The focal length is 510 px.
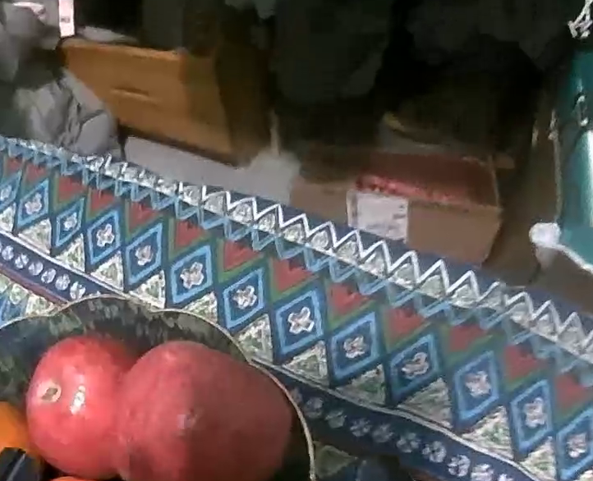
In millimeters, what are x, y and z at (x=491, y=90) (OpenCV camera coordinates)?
(222, -172, 524)

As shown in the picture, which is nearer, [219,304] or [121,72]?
[219,304]

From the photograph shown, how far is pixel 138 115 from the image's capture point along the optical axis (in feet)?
2.780

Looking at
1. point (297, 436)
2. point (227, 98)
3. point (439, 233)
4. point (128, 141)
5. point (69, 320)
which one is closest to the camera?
point (297, 436)

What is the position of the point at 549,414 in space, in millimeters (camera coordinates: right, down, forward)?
(137, 83, 232)

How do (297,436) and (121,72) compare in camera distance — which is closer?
(297,436)

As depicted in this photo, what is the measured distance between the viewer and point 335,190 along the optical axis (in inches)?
26.01

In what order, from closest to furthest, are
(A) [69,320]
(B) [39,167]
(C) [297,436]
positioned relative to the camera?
(C) [297,436] < (A) [69,320] < (B) [39,167]

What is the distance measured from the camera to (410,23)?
0.492 meters

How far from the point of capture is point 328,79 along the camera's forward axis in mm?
462

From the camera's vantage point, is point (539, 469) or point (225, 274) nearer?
point (539, 469)

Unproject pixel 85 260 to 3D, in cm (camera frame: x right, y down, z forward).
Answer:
(-14.1, 1.1, 32.1)

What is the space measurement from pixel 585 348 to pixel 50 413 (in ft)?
0.930

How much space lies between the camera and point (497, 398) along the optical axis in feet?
0.775

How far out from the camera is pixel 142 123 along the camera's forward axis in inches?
33.96

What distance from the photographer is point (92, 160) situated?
1.158 feet

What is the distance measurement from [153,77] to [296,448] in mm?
698

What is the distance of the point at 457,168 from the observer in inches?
26.53

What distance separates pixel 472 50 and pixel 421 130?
269 mm

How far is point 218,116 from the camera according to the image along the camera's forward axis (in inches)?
30.19

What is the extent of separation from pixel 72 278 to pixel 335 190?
0.409 meters

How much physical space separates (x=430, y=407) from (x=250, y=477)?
0.102 m

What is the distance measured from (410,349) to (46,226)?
26.0 cm
